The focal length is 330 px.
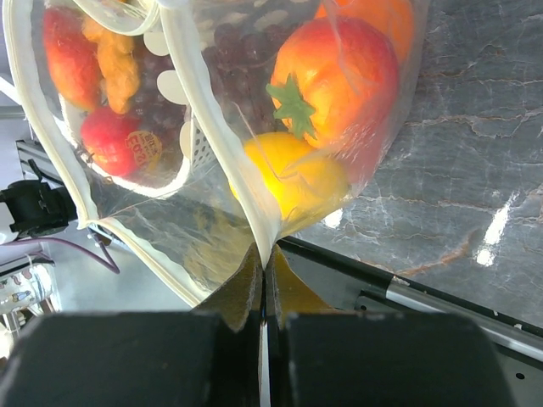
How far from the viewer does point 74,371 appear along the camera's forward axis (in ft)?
0.097

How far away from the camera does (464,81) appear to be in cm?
25.3

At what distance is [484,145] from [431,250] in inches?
4.02

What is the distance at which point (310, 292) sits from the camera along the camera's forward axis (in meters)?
0.089

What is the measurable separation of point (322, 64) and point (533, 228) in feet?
0.717

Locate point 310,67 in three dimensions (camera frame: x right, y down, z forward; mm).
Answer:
(21, -69, 167)

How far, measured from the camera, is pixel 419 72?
268mm

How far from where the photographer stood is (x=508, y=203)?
0.851 feet

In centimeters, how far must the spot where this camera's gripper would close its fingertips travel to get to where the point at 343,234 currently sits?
21.7

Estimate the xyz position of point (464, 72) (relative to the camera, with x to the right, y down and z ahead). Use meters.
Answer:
(0.149, -0.101, 0.251)

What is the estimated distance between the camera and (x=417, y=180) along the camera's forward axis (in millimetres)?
293

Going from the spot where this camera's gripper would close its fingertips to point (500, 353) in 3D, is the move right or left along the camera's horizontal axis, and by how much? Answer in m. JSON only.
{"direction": "right", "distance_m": 0.023}

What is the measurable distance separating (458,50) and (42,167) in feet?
2.556

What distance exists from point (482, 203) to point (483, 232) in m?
0.025

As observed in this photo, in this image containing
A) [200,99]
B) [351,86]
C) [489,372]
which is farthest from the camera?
[351,86]

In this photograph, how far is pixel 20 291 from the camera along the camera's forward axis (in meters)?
0.857

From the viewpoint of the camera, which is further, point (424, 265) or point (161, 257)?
point (424, 265)

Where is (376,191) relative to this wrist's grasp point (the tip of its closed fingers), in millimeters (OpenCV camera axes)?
(104, -33, 168)

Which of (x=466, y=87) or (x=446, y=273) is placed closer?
(x=466, y=87)

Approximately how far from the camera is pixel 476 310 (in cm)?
29.8

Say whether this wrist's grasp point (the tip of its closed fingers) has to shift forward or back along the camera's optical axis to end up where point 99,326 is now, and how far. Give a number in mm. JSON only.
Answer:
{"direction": "back", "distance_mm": 117}

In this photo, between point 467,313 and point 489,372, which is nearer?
point 489,372

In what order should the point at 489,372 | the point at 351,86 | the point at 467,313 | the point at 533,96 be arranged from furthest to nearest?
the point at 467,313 > the point at 533,96 > the point at 351,86 > the point at 489,372

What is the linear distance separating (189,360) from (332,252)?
0.348 m

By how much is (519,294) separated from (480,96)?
0.166 metres

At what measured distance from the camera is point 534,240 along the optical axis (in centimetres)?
25.7

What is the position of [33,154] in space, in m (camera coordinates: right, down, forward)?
(-0.519, -0.109, 0.720)
